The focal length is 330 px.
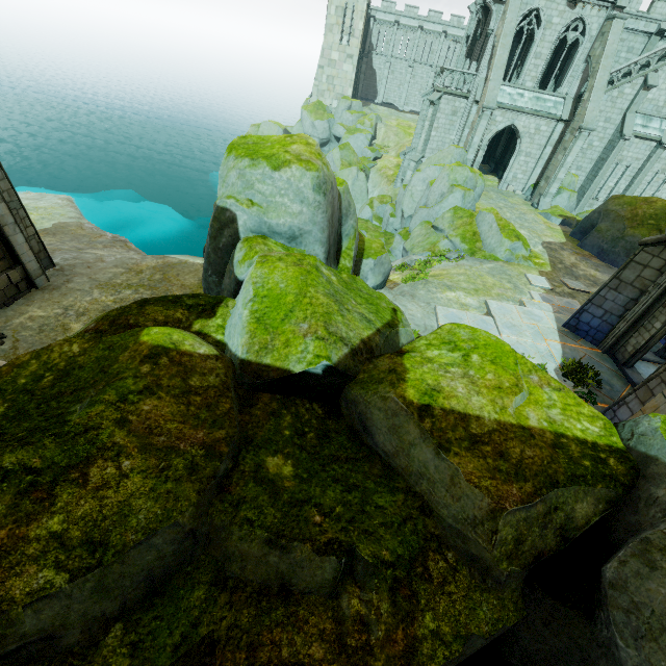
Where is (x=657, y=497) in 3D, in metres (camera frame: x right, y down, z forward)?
(2.83, 1.44, 2.91)

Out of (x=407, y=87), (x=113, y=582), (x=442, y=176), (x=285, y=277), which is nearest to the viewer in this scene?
(x=113, y=582)

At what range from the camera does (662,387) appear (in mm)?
7625

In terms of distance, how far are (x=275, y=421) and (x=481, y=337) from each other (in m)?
2.82

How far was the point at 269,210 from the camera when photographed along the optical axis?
21.6 feet

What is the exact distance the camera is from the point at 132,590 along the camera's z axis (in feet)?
8.06

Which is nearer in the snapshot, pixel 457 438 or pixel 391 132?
pixel 457 438

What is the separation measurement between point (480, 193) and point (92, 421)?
27475 millimetres

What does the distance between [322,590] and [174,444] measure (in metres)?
1.71

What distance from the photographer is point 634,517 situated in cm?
301

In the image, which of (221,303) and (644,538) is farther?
(221,303)

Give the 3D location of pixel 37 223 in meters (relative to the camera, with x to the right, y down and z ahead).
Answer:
(-22.27, -8.29, 25.14)

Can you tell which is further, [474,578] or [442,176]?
[442,176]

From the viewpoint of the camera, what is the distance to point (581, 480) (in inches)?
119

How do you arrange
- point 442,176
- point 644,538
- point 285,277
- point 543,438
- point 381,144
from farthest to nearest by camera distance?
1. point 381,144
2. point 442,176
3. point 285,277
4. point 543,438
5. point 644,538

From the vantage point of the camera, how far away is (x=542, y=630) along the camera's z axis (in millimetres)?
2990

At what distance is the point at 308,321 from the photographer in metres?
4.01

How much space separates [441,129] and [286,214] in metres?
28.6

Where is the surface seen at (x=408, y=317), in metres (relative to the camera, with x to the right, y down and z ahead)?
(2.62, -0.52, 11.59)

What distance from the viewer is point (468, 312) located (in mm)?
12430

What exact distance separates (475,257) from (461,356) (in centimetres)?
1607

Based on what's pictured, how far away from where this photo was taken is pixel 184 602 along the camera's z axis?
102 inches

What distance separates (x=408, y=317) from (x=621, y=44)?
108ft
